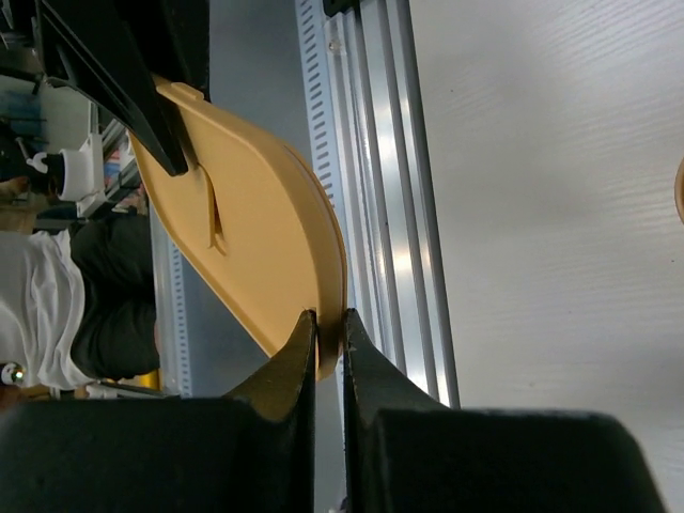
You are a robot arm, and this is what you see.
Work out whether point (259, 382) or point (402, 317) is the more distant one.
A) point (402, 317)
B) point (259, 382)

A

What is the true 3D distance from point (554, 95) to point (210, 263)?
A) 24.1 centimeters
B) 46.7 centimeters
C) 90.7 centimeters

A

From where this photo was taken, how far away is point (126, 57)?
A) 60.3 centimeters
B) 117.1 centimeters
C) 16.0 centimeters
D) 31.1 centimeters

C

Straight-line distance, point (68, 152) to point (259, 382)?
A) 102.6 centimeters
B) 202.5 centimeters

A

Can you tell if point (68, 152) is closer to the camera than point (554, 95)?
A) No
B) Yes

A

